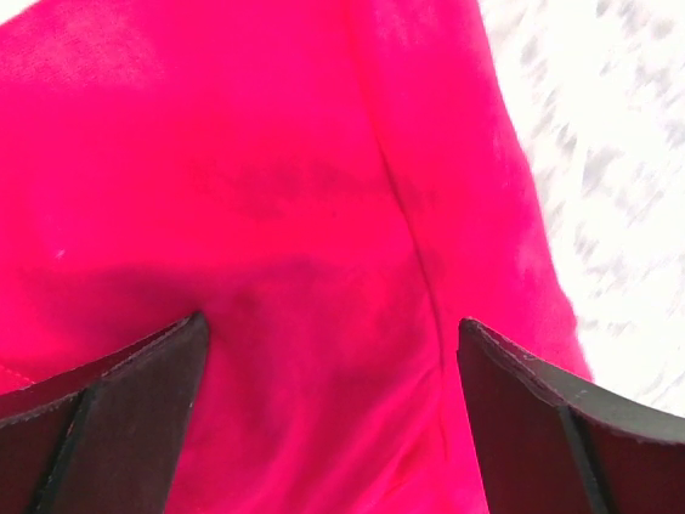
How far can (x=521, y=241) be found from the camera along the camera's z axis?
200 mm

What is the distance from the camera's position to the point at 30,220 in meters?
0.136

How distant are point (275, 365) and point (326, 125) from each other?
8.5 centimetres

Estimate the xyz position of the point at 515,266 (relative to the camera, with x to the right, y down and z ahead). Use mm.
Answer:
(74, 4, 201)

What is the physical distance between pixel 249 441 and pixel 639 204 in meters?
0.208

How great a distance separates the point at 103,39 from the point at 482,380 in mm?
137

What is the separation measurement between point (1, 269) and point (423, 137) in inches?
5.52

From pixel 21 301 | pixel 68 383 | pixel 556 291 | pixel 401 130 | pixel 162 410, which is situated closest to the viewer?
pixel 68 383

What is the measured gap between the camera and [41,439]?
72 mm

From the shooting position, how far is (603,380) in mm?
242

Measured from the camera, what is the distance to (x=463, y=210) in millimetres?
184

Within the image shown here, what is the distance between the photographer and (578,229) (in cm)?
21.4

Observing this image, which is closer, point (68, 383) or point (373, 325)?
point (68, 383)

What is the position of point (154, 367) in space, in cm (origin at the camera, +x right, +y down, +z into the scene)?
(-4.4, 2.6, 11.2)

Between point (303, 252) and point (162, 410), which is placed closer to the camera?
point (162, 410)

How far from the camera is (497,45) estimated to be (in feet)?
0.584

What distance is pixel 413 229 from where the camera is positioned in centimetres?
18.1

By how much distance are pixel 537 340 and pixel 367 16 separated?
0.150 m

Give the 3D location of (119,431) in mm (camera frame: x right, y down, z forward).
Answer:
(-45, 35, 95)

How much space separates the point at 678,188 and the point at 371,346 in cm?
18.2

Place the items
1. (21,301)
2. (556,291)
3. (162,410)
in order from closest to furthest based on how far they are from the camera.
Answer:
(162,410) < (21,301) < (556,291)

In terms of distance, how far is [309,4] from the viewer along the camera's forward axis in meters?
0.153

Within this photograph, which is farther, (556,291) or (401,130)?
(556,291)
